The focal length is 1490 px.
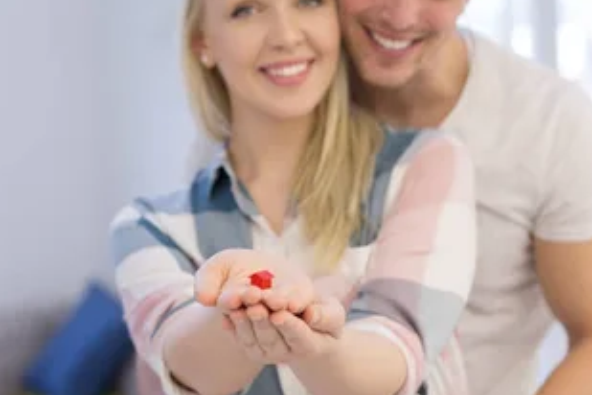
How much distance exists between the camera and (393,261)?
4.65 ft

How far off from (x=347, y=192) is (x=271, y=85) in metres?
0.14

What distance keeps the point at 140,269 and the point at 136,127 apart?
4410mm

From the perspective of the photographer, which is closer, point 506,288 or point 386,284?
point 386,284

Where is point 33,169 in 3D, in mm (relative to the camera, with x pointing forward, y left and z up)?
(6037, 1069, 113)

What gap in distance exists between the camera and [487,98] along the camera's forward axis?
5.81ft

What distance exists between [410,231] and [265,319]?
0.29m

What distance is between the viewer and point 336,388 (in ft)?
4.34

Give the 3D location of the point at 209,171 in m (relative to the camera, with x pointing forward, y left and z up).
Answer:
(1.57, 0.09, 0.03)

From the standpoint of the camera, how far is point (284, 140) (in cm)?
156

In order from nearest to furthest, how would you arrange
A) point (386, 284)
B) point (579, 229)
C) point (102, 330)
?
point (386, 284)
point (579, 229)
point (102, 330)

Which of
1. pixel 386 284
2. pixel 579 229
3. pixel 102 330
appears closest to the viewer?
pixel 386 284

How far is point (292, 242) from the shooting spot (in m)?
1.49

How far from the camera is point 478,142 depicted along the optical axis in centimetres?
174

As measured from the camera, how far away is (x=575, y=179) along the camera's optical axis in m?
1.71

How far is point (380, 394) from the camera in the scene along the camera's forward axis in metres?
1.35

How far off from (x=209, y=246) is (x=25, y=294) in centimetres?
465

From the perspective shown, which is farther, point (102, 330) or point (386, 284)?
point (102, 330)

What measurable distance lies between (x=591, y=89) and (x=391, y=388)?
5.19 m

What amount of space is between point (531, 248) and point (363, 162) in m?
0.35

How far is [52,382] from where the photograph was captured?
539cm

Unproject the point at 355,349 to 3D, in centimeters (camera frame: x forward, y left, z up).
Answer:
(131, -5, -13)

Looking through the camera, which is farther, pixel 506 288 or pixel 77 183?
pixel 77 183
